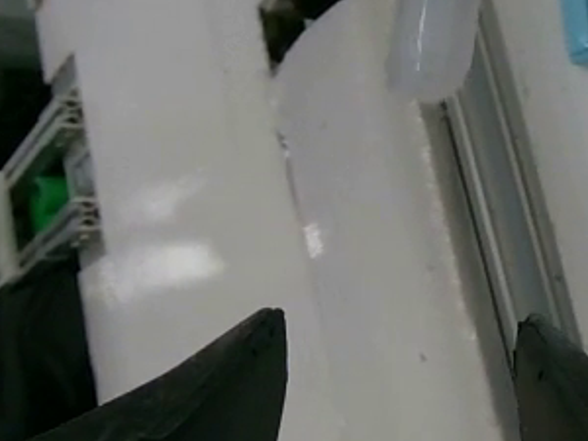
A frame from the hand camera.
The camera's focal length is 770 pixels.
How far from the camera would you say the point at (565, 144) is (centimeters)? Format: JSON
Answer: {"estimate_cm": 37.3}
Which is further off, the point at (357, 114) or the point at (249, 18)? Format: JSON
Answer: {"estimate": "point at (249, 18)"}
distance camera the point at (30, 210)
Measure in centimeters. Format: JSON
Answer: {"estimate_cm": 103.2}
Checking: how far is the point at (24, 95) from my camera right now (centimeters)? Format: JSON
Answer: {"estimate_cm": 311.4}
